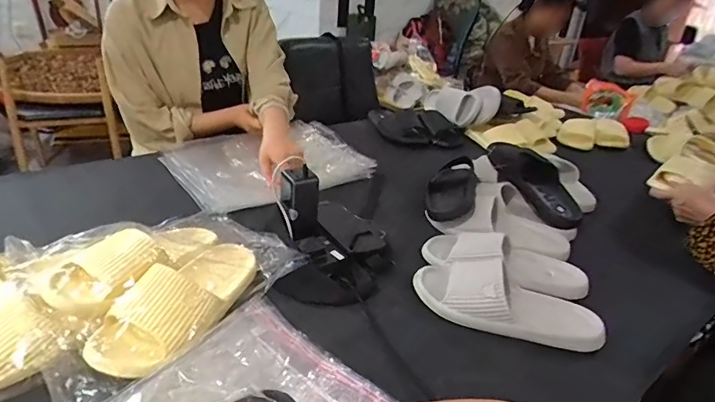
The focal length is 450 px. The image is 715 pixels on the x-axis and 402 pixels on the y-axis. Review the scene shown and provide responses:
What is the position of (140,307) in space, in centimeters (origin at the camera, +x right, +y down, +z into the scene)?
(-26.2, 12.8, 54.8)

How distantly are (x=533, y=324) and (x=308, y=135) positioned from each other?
0.746 meters

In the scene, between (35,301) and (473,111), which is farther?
(473,111)

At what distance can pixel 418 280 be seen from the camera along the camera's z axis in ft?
2.331

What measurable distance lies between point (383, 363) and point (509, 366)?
190 mm

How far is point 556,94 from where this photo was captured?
2295 millimetres

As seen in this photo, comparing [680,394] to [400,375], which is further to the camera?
[680,394]

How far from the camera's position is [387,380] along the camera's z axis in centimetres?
57.3

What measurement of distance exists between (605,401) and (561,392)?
57 mm

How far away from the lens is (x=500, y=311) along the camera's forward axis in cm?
64.8

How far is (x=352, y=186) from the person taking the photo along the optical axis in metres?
1.029

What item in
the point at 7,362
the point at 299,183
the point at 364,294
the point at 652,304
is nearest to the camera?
the point at 7,362

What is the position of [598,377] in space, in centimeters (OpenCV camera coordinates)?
(33.1, 24.2, 62.3)

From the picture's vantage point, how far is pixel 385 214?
0.895m

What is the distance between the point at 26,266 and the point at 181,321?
201 mm

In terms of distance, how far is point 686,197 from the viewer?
947 mm

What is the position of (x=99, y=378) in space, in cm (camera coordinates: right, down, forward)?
(-28.4, 19.6, 50.0)

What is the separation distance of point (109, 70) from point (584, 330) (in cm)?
116.6

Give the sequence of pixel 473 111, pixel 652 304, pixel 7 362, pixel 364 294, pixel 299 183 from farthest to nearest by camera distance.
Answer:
pixel 473 111 > pixel 652 304 > pixel 299 183 > pixel 364 294 > pixel 7 362

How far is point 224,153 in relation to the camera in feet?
3.632

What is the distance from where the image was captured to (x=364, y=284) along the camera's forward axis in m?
0.696

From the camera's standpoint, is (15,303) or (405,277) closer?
(15,303)

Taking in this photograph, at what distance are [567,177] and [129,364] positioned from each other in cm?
109.4
